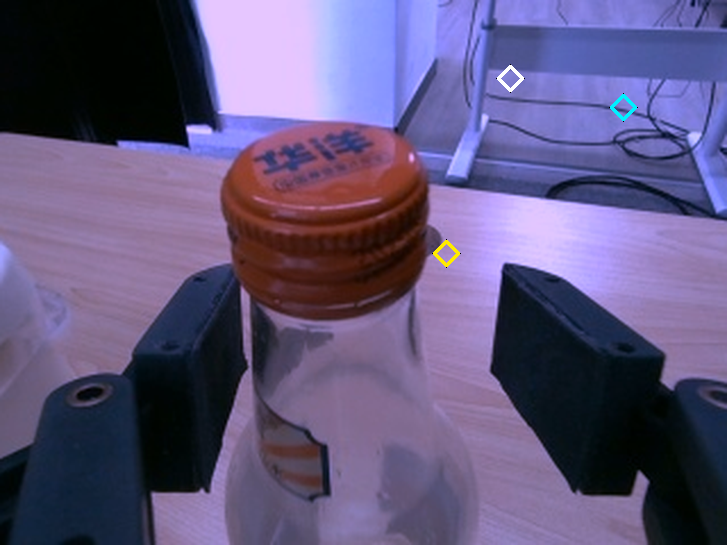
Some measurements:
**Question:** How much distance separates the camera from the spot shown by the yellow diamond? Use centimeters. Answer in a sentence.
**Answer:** That's 37 cm.

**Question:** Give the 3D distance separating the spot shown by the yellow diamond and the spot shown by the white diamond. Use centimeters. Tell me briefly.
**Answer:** About 221 cm apart.

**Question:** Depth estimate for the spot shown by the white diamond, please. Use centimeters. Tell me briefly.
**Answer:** 231 cm.

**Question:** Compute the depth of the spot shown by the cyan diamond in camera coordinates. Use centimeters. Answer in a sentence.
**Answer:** I'd estimate 203 cm.

